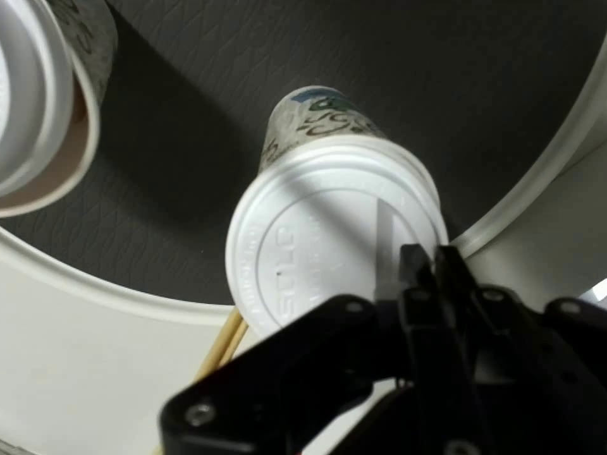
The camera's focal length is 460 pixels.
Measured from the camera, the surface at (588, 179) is 33.5 centimeters away.
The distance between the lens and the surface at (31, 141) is 15.2 centimeters.
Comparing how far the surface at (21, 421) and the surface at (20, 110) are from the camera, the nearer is the surface at (20, 110).
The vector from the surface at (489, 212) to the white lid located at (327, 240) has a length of 21.6 centimeters.
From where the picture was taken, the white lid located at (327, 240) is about 17.3 centimeters away.
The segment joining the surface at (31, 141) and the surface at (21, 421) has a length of 38.3 centimeters.
